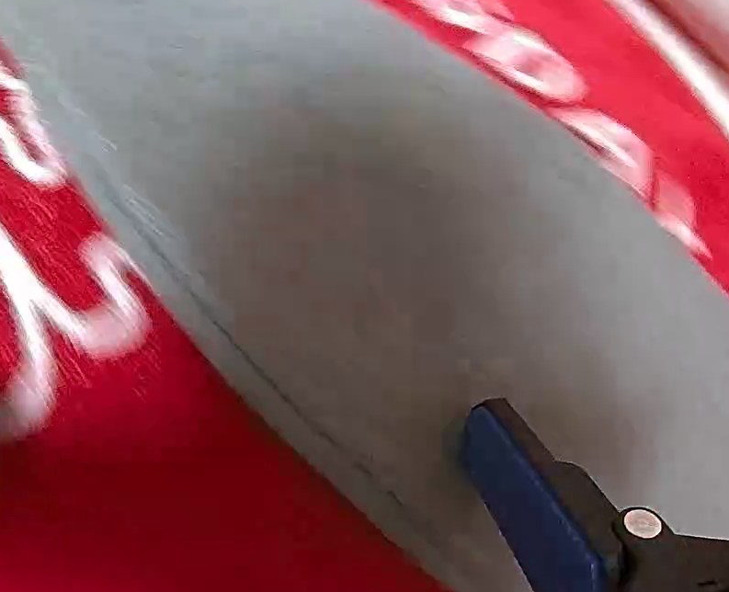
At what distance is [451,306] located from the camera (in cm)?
12.4

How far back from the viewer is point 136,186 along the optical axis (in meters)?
0.111

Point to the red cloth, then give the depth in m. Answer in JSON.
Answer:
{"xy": [130, 573], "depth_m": 0.090}

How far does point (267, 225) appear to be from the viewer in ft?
0.383

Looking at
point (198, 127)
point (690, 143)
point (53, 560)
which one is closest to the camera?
point (53, 560)

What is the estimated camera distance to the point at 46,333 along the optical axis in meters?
0.098

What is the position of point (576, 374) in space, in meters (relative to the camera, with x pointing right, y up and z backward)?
(0.053, -0.020, -0.131)

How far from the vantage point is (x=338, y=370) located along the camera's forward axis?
11.3 centimetres

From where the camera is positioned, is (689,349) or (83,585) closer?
(83,585)

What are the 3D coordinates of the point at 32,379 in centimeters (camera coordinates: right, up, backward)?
(-6.3, -1.8, -9.5)

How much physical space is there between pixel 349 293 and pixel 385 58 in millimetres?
68

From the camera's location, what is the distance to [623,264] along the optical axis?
0.149m

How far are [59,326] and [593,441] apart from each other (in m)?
0.125

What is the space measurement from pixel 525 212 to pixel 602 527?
0.275 ft

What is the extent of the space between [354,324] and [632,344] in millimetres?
81

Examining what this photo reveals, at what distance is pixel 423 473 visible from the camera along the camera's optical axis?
112mm

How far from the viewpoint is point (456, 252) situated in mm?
129
